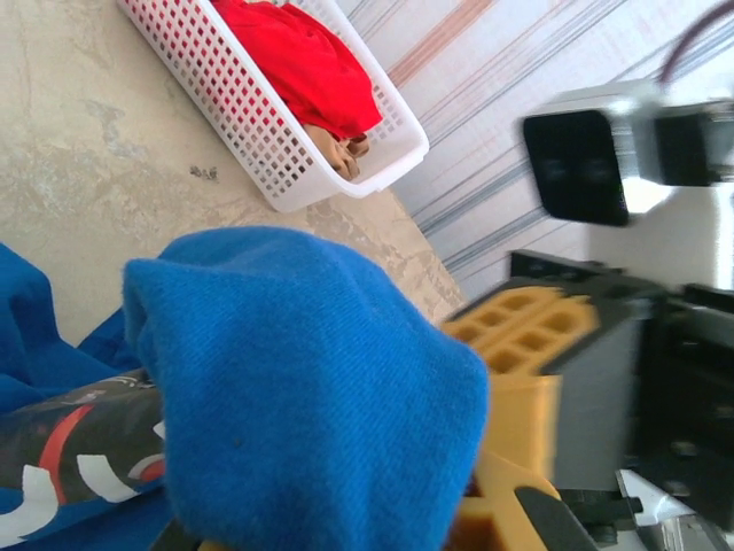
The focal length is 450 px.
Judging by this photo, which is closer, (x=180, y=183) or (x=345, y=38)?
(x=180, y=183)

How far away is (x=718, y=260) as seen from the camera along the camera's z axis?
0.481ft

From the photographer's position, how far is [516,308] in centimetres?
15.7

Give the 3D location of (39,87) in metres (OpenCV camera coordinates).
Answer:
(-0.247, -0.141, 0.338)

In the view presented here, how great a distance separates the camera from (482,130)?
668 millimetres

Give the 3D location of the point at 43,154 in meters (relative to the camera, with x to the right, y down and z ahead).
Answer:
(-0.228, -0.084, 0.316)

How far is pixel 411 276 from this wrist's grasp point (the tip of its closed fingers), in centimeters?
52.4

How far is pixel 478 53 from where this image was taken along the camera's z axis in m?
0.634

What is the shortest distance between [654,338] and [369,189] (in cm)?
30.3

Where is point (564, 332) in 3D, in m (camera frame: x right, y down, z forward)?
(0.062, 0.018, 0.137)

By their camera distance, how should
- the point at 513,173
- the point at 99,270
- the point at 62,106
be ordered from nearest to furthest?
the point at 99,270, the point at 62,106, the point at 513,173

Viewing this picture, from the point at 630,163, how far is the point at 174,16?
406mm

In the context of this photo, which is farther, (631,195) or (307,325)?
(631,195)

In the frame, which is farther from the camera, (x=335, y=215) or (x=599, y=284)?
(x=335, y=215)

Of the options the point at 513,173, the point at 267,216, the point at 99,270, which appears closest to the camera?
the point at 99,270

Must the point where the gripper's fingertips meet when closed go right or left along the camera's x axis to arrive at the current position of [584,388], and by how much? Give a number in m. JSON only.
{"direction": "right", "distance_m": 0.062}

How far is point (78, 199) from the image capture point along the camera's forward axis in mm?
321

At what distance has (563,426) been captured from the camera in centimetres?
12.5

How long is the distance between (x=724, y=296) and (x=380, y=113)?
50.6 cm

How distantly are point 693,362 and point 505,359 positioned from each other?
0.061 m

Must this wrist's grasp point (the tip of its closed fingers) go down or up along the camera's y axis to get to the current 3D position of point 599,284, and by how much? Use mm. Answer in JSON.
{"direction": "up", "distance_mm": 30}

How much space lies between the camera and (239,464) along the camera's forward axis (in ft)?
0.192

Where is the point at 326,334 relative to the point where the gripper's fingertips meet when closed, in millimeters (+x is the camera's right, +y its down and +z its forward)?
(-6, -26, -31)

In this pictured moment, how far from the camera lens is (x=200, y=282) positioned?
69 mm

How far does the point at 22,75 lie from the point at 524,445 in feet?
1.362

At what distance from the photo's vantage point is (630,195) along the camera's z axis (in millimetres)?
142
